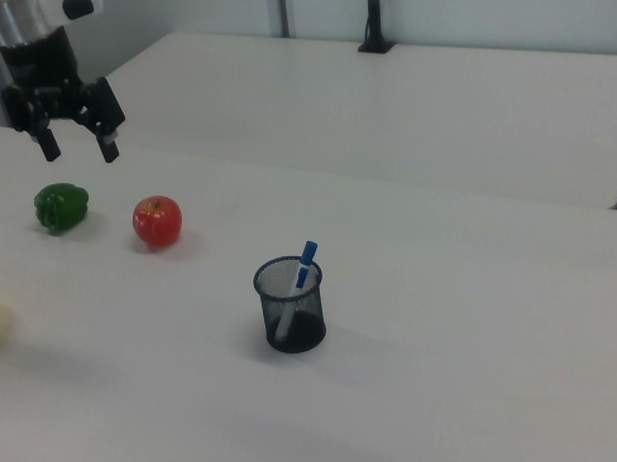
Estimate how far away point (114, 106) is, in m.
0.89
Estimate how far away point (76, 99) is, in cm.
88.0
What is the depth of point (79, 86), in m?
0.88
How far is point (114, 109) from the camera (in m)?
0.89
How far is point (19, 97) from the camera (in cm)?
92.4
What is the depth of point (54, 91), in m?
0.89
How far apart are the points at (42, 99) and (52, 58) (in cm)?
6.5
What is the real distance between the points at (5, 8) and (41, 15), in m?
0.04
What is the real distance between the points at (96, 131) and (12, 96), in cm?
11.8
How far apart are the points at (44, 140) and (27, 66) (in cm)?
13.0
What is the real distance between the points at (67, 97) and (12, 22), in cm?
10.8
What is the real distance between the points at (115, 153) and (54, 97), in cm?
9.5
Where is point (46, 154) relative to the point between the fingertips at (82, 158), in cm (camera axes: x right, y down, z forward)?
-4.7, -0.5, 0.6
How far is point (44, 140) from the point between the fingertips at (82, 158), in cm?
5.2
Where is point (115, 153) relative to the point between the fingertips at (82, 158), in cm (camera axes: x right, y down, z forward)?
4.7, -0.4, -3.1
